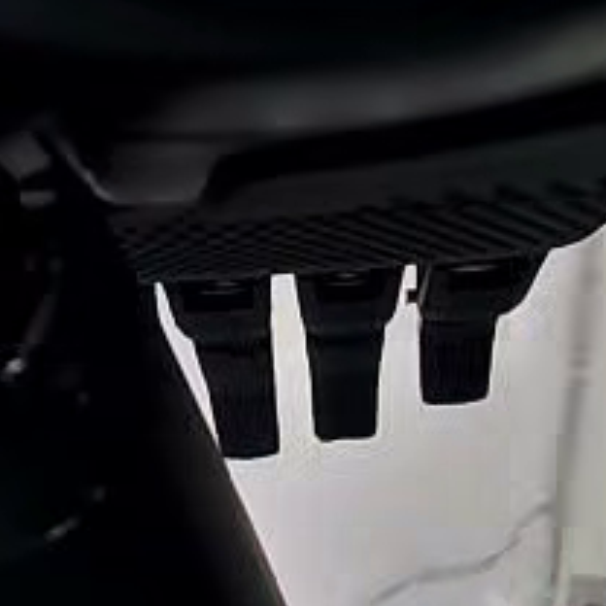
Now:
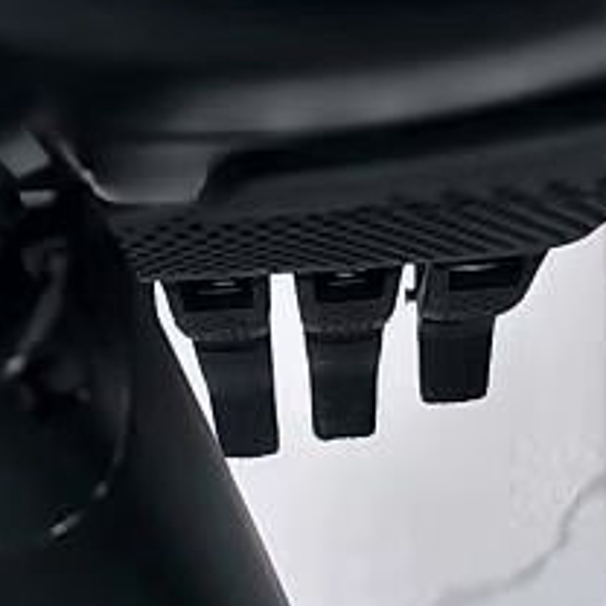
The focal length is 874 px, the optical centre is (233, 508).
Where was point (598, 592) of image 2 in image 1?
[534, 577]
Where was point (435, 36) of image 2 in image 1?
on the gripper
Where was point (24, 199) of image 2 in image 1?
on the gripper
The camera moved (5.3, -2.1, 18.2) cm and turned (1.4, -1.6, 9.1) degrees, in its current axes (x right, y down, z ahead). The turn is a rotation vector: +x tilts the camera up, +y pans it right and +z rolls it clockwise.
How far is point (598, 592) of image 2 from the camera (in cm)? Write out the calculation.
Match in image 1: (534, 577)
Lens distortion: small
Corrected for the turn = (534, 577) rotated by (-1.4, 1.6, -9.1) degrees = (571, 548)
Shift in y = 548 − 592 = -44 px
Pixels from centre = 548 − 508 = 40 px
Depth = (focal length × move down − pixels from centre × move ahead) / shift = (874 × (-2.1) − 40 × 18.2) / (-44) = (-1835.4 − 728) / (-44) = -2563.4 / (-44) = 58.3 cm
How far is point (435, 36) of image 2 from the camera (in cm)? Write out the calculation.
Match in image 1: it moves with the camera, so can't triangulate
Depth ≈ 4.7 cm
